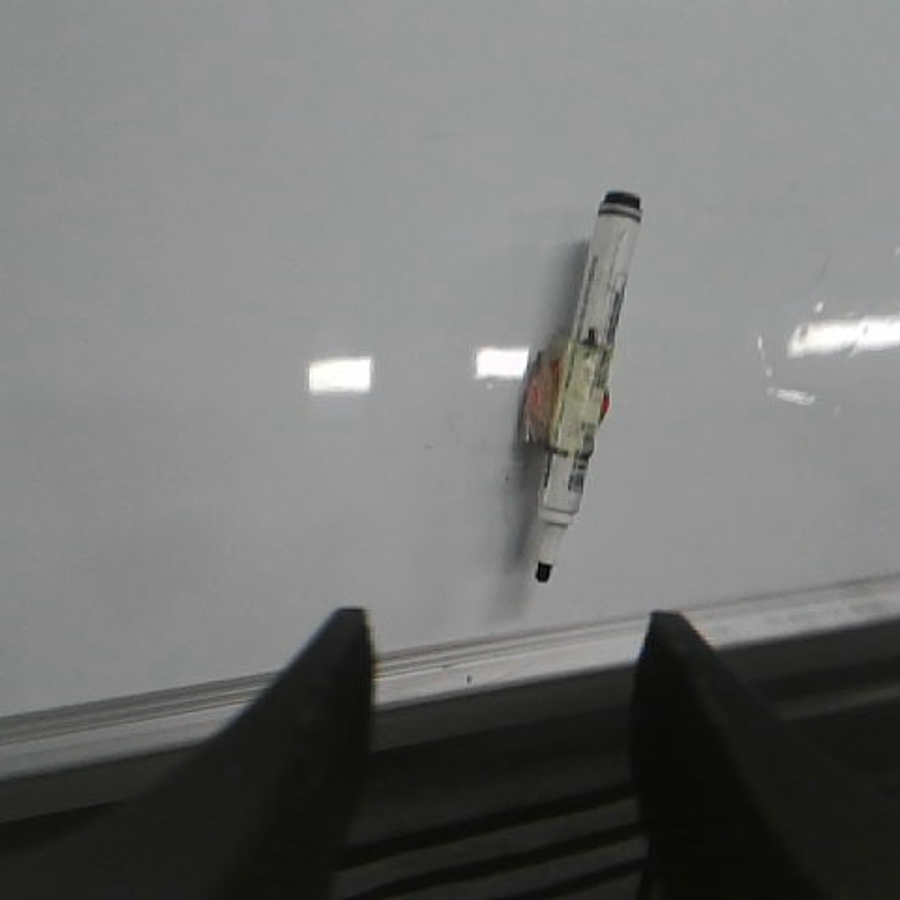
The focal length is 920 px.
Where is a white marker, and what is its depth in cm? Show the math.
Location: (580, 370)
Opposite edges: (544, 579), (613, 191)
Apparent size = √((613 − 544)² + (579 − 191)²) = 394 px
Actual size ≈ 13.5 cm
Distance from the camera = focal length × actual size / apparent size = 920 × 13.5 / 394 = 31.5 cm
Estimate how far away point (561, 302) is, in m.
0.337
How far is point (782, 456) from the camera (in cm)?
36.2
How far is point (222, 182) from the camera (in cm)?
30.3
